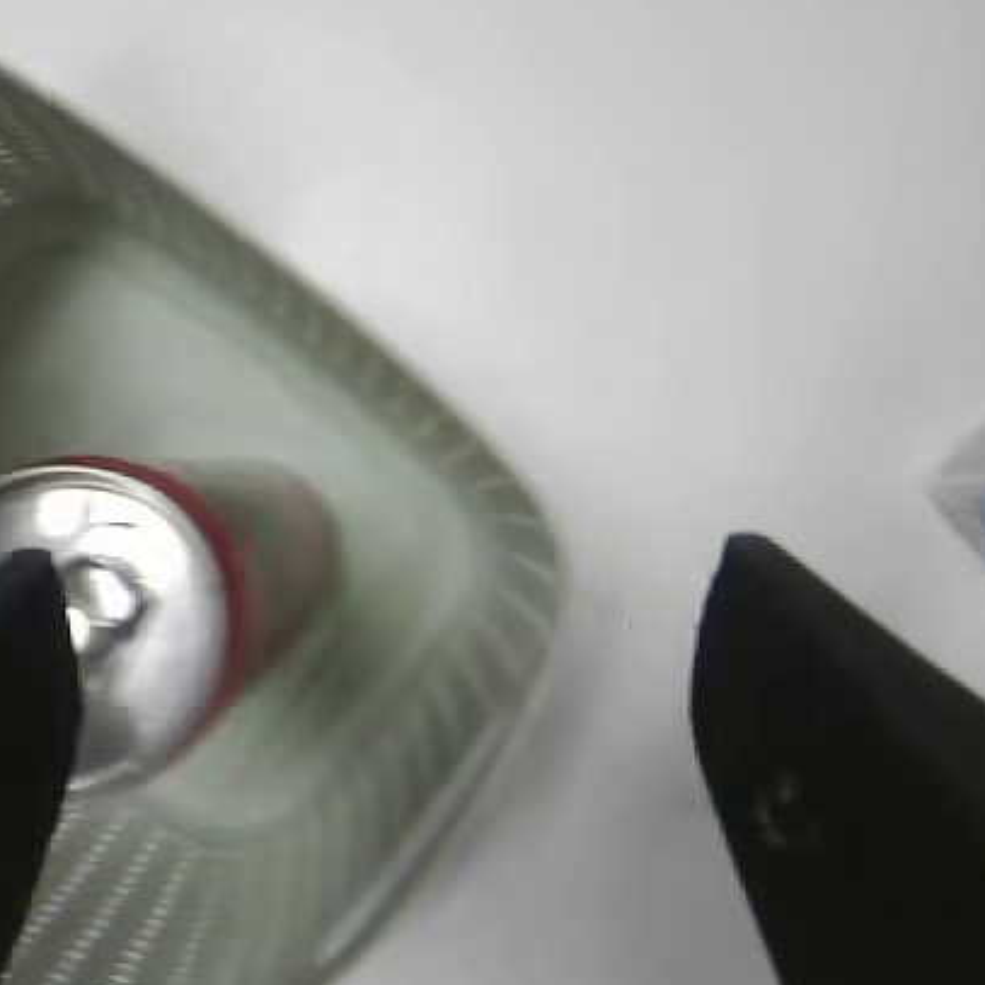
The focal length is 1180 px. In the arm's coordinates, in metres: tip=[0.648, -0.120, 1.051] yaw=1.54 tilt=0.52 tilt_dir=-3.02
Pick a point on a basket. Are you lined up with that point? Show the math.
Basket: at (424, 557)
Spot straight below the gripper: (450, 541)
Gap right in the picture ≈ -0.008 m
Gap up in the picture ≈ -0.005 m
Picture right, in the arm's axes = (cos(yaw), sin(yaw)) = (cos(1.54), sin(1.54)) = (0.031, 1.000)
Picture up, in the arm's axes = (-sin(yaw), cos(yaw)) = (-1.000, 0.031)
Move = gap right · picture right + gap up · picture up = -0.008 · (0.031, 1.000) + (-0.005) · (-1.000, 0.031) = (0.005, -0.008) m
Target = tip + move = (0.648, -0.120) + (0.005, -0.008) = (0.653, -0.128) m
Distance to move = √(0.005² + (-0.008)²) = 0.009 m
Lined up (within 0.02 m)? 0.009 < 0.02, so yes
